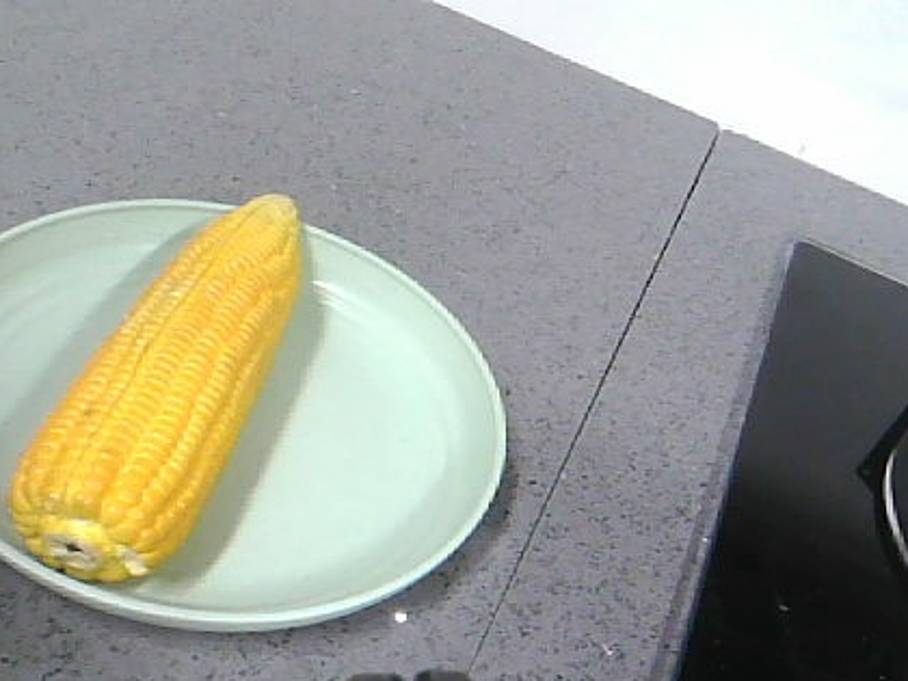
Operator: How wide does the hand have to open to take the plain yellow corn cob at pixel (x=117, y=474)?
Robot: 4.8 centimeters.
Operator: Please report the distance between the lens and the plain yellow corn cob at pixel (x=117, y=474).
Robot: 29.6 centimeters.
